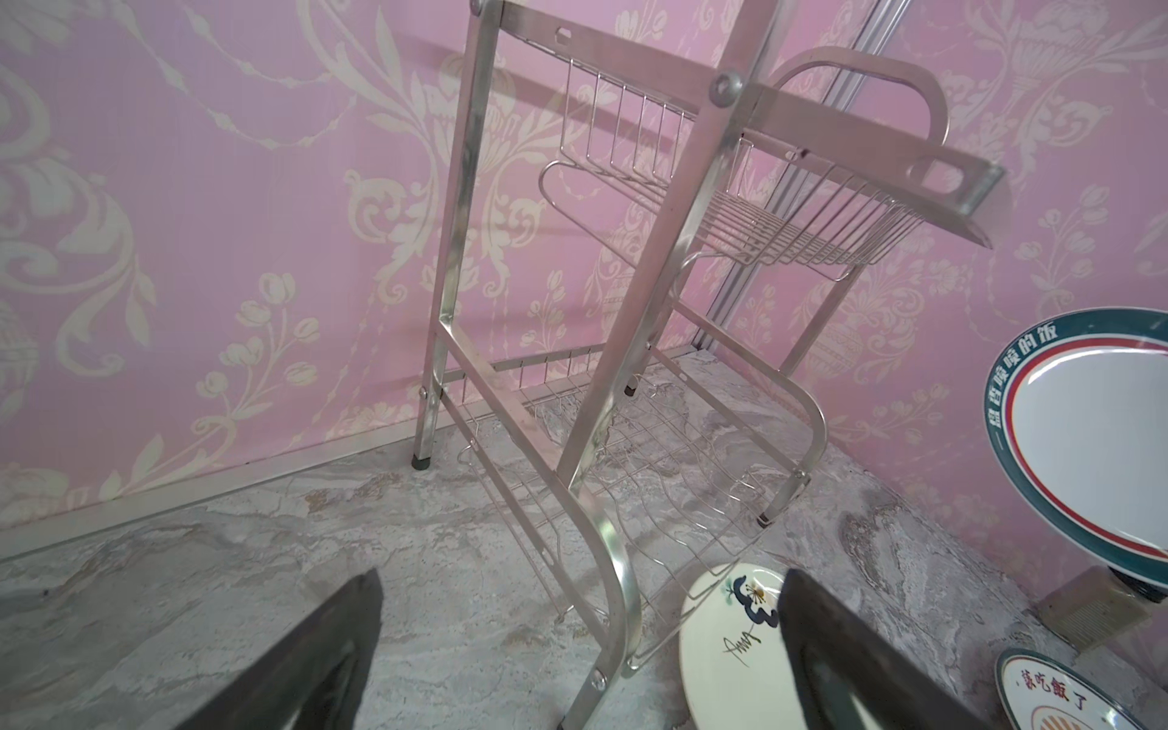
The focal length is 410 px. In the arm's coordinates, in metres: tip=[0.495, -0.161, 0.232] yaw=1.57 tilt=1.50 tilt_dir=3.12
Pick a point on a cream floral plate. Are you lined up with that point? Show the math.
Cream floral plate: pixel (736, 667)
Spot straight below the gripper: below the picture
Gap right in the picture ≈ 0.206 m
Gap up in the picture ≈ 0.106 m
Picture right, in the arm's axes = (cos(yaw), sin(yaw)) = (cos(1.57), sin(1.57)) = (0.001, 1.000)
Picture up, in the arm's axes = (-sin(yaw), cos(yaw)) = (-1.000, 0.001)
Move = gap right × picture right + gap up × picture up = 0.206 × (0.001, 1.000) + 0.106 × (-1.000, 0.001) = (-0.106, 0.206) m
Target = tip + move = (0.495, -0.161) + (-0.106, 0.206) = (0.389, 0.045) m
Length of the move = √((-0.106)² + 0.206²) = 0.232 m
Lined up (within 0.02 m)? 0.232 ≥ 0.02, so no
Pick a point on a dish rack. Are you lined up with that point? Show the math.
Dish rack: pixel (639, 488)
Spot straight below the gripper: below the picture
Gap right in the picture ≈ 0.148 m
Gap up in the picture ≈ 0.266 m
Picture right, in the arm's axes = (cos(yaw), sin(yaw)) = (cos(1.57), sin(1.57)) = (0.001, 1.000)
Picture up, in the arm's axes = (-sin(yaw), cos(yaw)) = (-1.000, 0.001)
Move = gap right × picture right + gap up × picture up = 0.148 × (0.001, 1.000) + 0.266 × (-1.000, 0.001) = (-0.266, 0.148) m
Target = tip + move = (0.495, -0.161) + (-0.266, 0.148) = (0.229, -0.013) m
Length of the move = √((-0.266)² + 0.148²) = 0.304 m
Lined up (within 0.02 m)? 0.304 ≥ 0.02, so no
